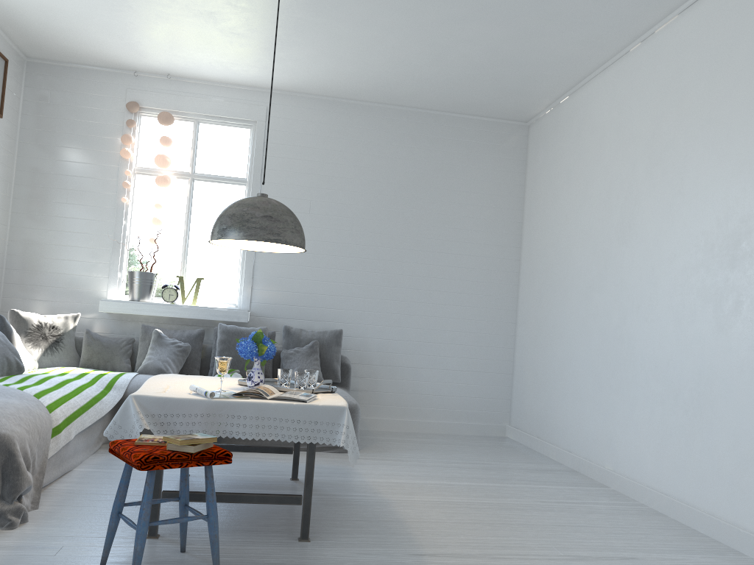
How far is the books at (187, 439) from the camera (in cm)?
285.3
